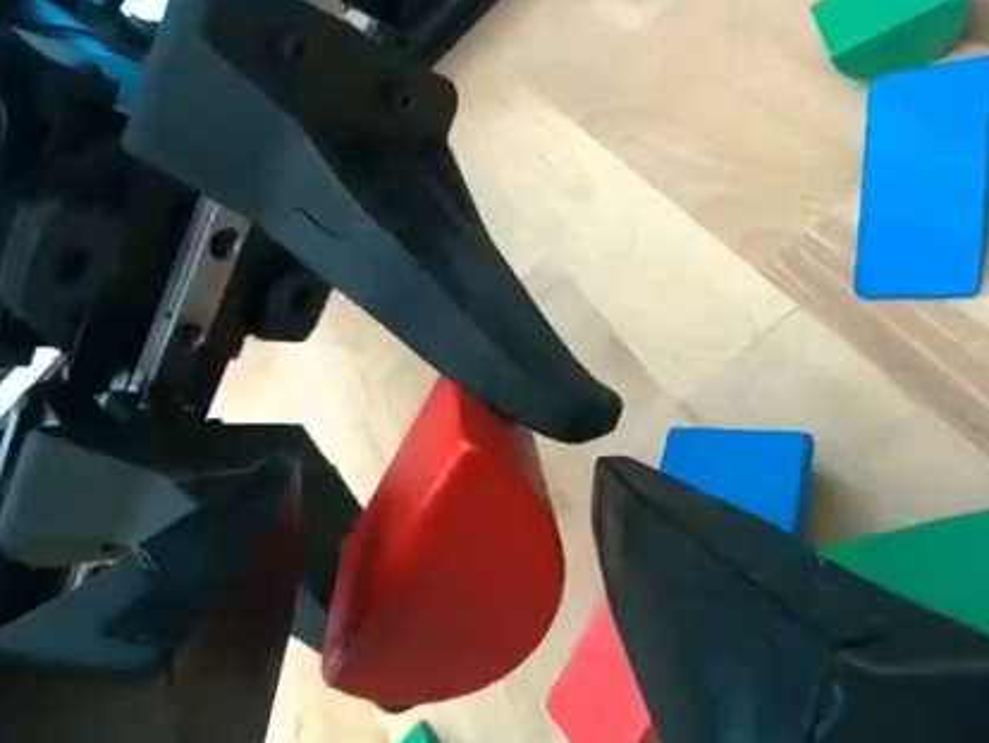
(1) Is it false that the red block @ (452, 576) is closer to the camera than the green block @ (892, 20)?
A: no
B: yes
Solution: A
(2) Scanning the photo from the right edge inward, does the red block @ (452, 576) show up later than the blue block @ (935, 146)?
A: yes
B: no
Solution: A
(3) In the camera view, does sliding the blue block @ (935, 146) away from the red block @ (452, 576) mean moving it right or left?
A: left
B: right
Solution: B
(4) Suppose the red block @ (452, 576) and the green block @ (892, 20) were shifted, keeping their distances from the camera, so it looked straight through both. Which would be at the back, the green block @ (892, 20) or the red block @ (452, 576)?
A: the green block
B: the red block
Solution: A
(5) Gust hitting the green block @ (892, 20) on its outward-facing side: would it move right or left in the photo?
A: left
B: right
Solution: A
